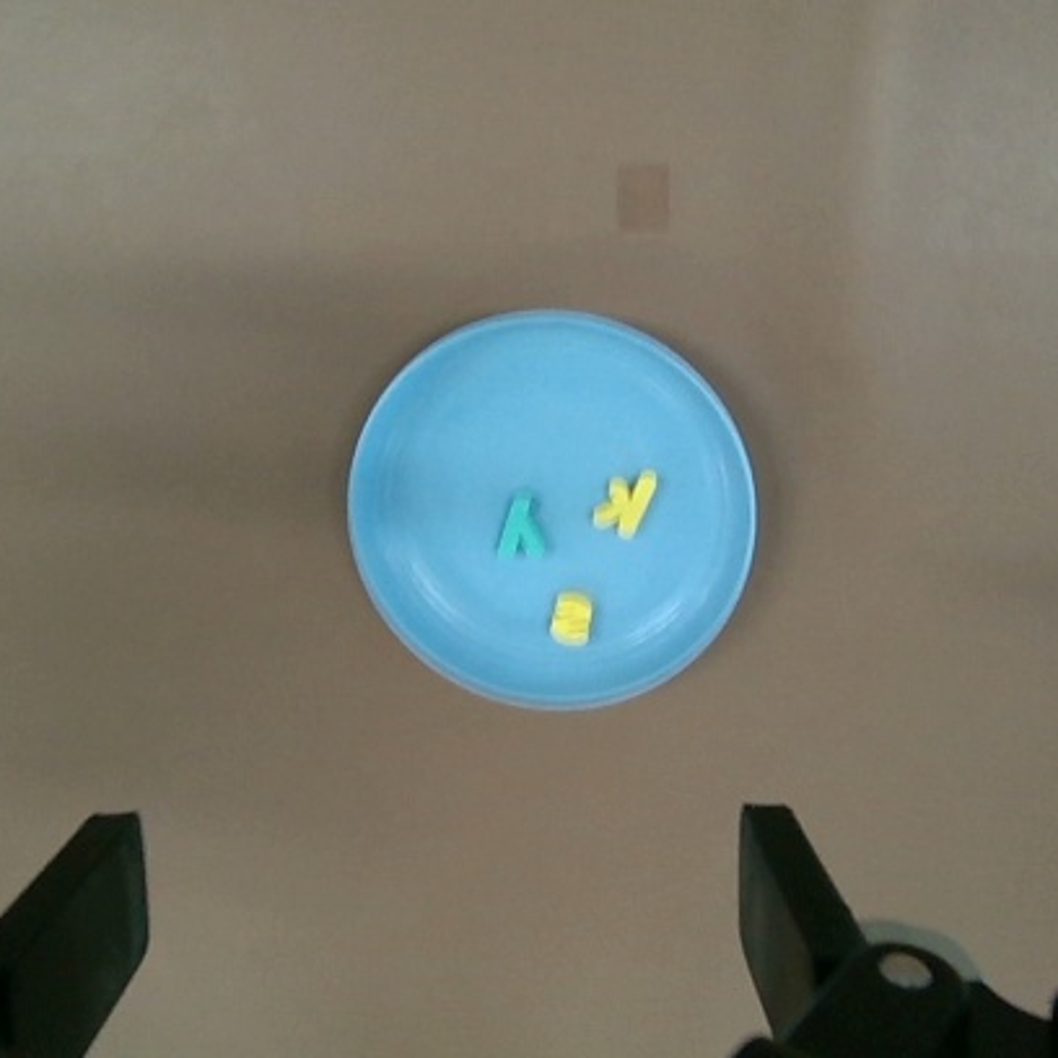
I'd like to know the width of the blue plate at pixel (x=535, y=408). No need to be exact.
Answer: approx. 20 cm
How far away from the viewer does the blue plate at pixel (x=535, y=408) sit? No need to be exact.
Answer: approx. 49 cm
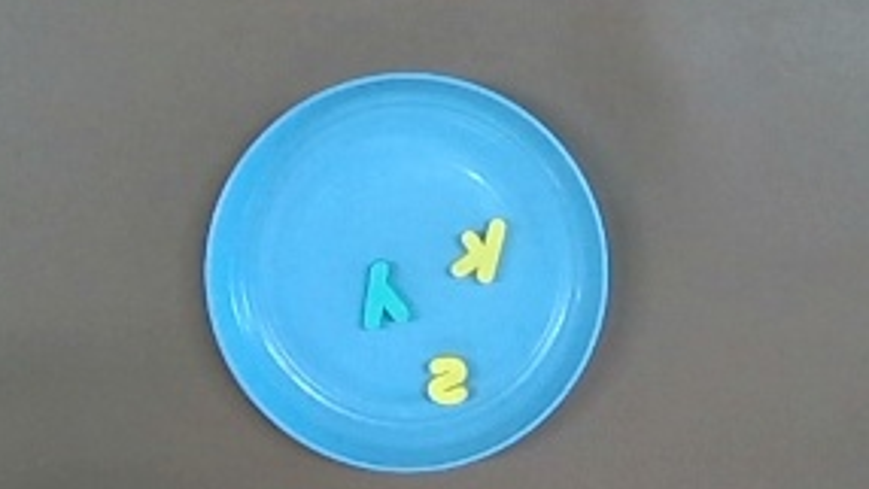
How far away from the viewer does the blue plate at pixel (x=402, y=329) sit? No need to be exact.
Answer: approx. 60 cm
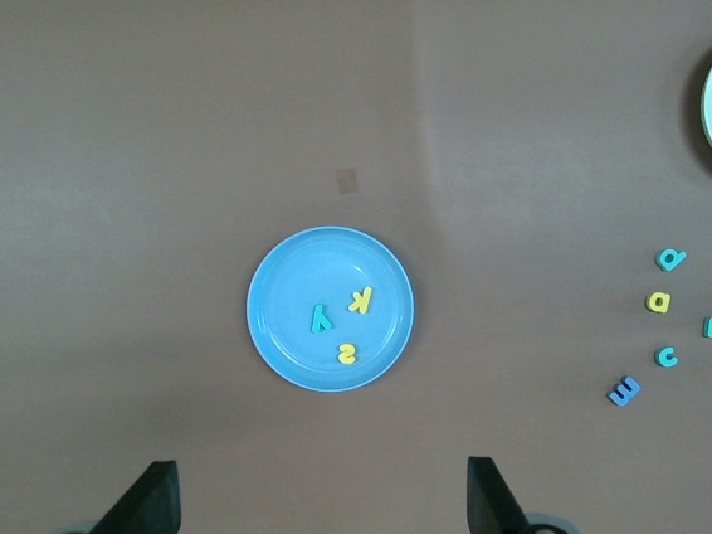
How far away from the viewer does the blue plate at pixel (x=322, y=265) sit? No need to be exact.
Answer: approx. 59 cm
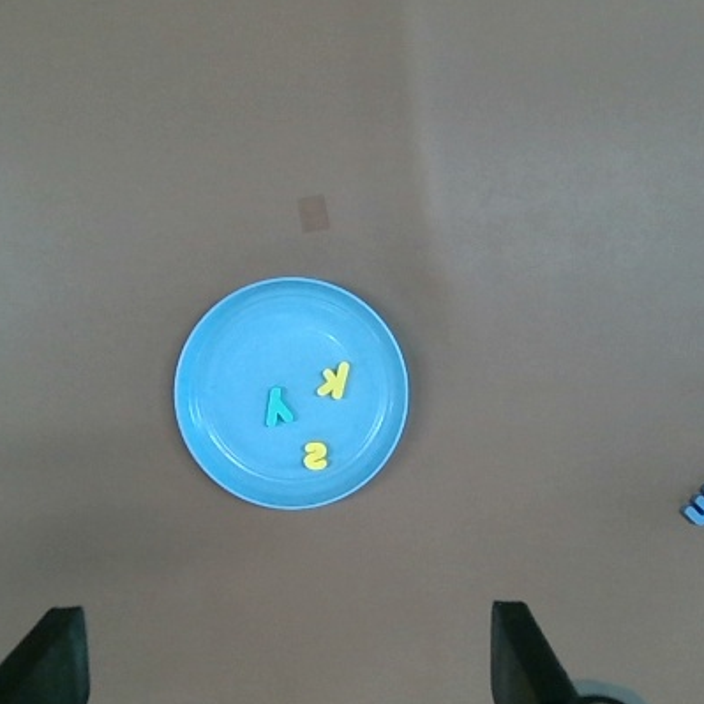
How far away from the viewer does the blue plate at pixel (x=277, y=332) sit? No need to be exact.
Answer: approx. 59 cm
